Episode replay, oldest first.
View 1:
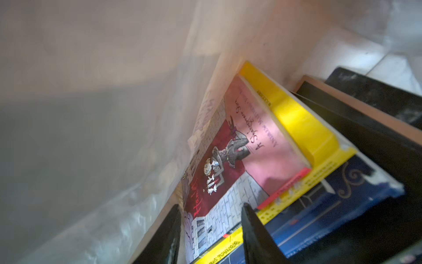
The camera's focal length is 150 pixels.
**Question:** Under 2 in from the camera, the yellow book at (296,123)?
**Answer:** No

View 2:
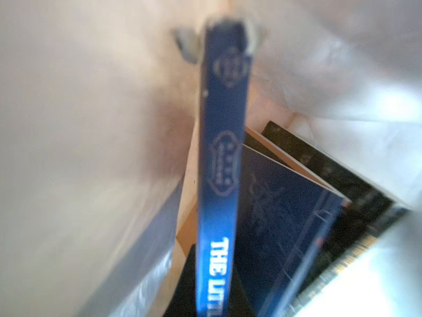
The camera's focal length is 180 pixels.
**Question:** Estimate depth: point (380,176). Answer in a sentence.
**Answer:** Its depth is about 5.7 in.

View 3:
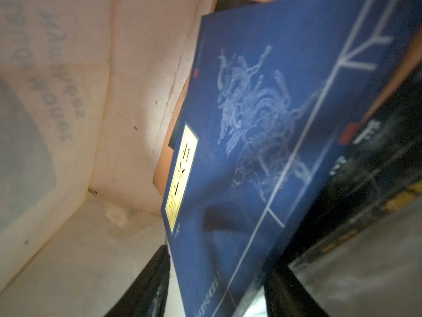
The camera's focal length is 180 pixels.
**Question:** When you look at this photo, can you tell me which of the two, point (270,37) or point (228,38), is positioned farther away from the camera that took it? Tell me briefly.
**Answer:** point (228,38)

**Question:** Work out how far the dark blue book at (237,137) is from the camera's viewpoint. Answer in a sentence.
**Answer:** The dark blue book at (237,137) sits about 3.6 in away.

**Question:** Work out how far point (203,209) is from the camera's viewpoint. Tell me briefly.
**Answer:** Roughly 4.7 in.

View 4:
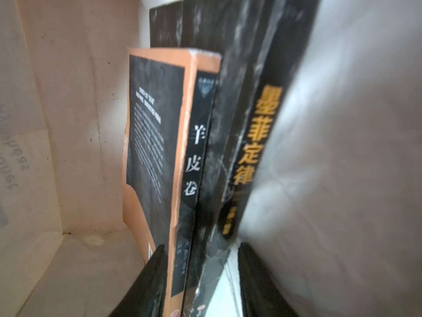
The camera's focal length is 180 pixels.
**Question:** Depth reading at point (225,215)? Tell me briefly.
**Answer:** Looks like 3.0 in.

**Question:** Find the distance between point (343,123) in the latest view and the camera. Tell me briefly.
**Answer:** 2.1 in or so.

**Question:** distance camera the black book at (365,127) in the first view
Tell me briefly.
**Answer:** Somewhere near 4.2 in.

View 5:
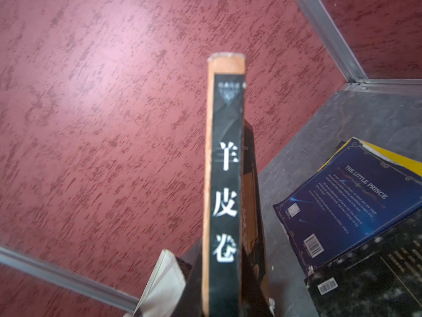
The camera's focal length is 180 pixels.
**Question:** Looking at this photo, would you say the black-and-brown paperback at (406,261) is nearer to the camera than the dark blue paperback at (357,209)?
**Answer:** Yes

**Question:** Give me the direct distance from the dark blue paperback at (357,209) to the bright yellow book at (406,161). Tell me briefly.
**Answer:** roughly 4.1 in

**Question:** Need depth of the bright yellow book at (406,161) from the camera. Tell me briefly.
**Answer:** Around 10.5 in.

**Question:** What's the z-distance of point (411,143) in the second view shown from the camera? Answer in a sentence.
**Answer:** It's about 5.2 in away.

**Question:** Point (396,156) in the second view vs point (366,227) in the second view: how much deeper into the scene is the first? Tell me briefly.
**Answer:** 1.1 in behind.

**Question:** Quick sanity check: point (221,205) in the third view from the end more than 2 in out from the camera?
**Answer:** Yes

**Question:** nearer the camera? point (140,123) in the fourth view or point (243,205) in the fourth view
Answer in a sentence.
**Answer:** It's point (243,205) in the fourth view.

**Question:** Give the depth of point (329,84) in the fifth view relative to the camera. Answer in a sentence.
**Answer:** It's about 22.1 in away.

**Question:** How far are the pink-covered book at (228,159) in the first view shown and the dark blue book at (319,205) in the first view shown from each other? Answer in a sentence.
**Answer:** That's roughly 2.7 in.

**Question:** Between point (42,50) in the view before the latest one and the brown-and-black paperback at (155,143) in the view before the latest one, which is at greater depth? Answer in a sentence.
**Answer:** Point (42,50) in the view before the latest one is farther.

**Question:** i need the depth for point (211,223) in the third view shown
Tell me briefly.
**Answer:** Roughly 4.3 in from the viewpoint.

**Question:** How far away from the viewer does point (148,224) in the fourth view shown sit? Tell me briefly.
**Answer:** 4.9 in.

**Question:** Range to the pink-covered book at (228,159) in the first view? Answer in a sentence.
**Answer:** The camera is 5.3 in from the pink-covered book at (228,159) in the first view.

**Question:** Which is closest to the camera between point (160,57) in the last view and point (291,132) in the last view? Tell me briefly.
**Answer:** Point (160,57) in the last view, it seems.

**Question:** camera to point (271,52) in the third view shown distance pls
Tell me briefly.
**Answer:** Close to 2.8 in.

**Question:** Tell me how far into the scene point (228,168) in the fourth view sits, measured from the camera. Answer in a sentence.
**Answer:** Its depth is about 2.5 in.

